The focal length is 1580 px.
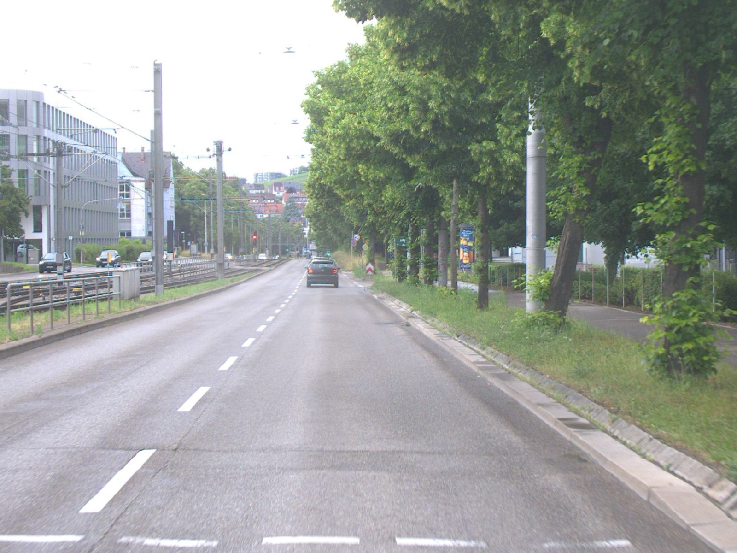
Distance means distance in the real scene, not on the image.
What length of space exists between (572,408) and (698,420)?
7.71 ft

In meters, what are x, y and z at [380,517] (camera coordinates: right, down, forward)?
(0.07, 1.40, 9.23)

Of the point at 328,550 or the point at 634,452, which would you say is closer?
the point at 328,550

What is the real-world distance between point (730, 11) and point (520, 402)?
4525 millimetres

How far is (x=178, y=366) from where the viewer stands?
21335mm

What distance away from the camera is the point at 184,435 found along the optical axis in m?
13.2

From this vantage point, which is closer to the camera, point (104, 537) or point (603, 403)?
point (104, 537)

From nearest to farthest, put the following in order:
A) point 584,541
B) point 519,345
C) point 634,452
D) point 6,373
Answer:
point 584,541 < point 634,452 < point 6,373 < point 519,345

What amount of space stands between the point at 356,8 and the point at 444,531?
9.72 metres

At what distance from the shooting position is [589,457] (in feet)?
40.1

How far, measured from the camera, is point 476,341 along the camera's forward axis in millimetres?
26609

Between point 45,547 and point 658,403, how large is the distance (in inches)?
301

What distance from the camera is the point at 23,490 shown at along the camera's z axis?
1007 centimetres

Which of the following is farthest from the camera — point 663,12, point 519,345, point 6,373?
point 519,345

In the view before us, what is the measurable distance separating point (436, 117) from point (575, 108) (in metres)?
9.46

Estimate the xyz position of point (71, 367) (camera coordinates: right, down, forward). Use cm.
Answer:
(-394, 120, 2089)

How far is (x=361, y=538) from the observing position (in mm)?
8548

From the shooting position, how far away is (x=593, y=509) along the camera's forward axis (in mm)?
9693

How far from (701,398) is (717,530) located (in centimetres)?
617

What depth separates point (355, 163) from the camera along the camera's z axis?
65.0m

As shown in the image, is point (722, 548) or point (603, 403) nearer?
point (722, 548)

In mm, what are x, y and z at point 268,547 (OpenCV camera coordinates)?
(-524, 1407, 8258)

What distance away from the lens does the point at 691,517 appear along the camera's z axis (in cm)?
907
